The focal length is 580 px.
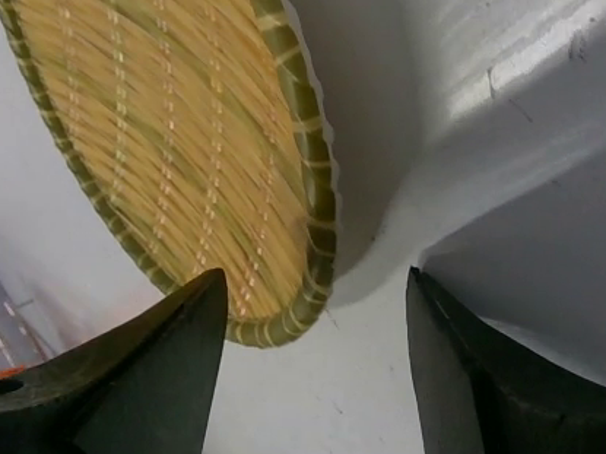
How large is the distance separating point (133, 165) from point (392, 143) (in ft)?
0.423

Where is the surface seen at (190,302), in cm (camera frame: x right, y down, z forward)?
(-2.3, 1.5, 11.8)

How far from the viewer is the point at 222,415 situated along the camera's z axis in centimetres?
34.3

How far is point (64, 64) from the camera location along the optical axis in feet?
0.732

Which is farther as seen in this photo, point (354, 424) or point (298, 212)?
point (354, 424)

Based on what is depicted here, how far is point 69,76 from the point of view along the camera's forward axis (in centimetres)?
22.7

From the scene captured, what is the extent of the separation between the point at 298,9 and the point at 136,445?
0.098 metres

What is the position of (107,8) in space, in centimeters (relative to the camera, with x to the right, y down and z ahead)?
(-6.2, -6.9, 18.3)

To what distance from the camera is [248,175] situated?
0.540 feet

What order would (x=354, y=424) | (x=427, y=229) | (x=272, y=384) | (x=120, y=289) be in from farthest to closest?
(x=120, y=289)
(x=272, y=384)
(x=354, y=424)
(x=427, y=229)

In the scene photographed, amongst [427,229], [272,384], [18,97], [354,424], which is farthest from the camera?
[18,97]

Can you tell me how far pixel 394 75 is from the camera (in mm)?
121

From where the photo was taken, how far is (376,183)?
14.2cm

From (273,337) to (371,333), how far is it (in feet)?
0.098

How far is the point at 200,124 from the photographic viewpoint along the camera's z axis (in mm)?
177

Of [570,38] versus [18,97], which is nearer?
[570,38]

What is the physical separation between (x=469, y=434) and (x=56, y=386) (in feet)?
0.179

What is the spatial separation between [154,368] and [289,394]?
0.543 ft

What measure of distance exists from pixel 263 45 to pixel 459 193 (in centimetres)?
5.2

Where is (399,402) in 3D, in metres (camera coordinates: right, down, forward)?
(0.031, 0.056, 0.184)

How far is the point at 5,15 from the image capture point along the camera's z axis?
0.223 meters

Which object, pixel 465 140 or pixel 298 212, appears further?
pixel 298 212

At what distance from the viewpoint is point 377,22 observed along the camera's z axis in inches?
4.64
